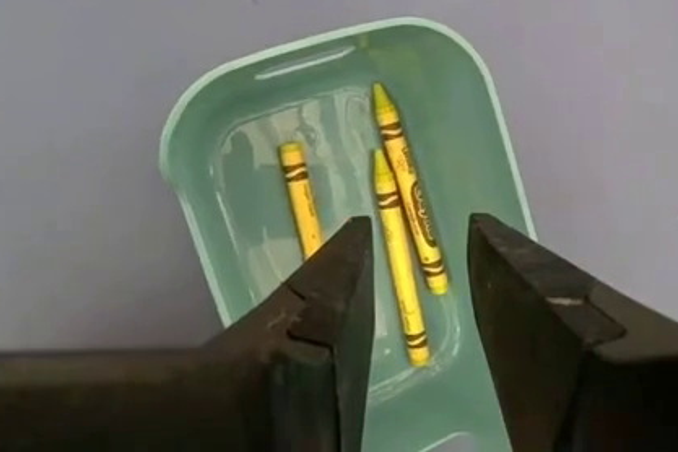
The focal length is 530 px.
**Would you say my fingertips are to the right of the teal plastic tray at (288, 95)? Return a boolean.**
true

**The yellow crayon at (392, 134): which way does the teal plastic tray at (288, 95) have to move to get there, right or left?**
right

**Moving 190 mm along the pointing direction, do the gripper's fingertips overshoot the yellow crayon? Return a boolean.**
true

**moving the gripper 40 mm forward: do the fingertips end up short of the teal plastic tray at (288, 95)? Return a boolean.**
true

